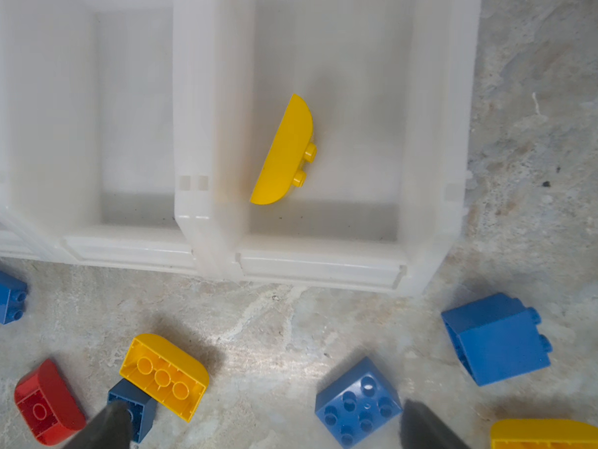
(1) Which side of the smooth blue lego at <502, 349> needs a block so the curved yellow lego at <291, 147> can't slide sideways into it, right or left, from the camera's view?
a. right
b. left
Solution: b. left
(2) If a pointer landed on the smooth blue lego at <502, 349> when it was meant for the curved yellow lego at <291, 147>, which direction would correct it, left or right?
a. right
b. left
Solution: b. left
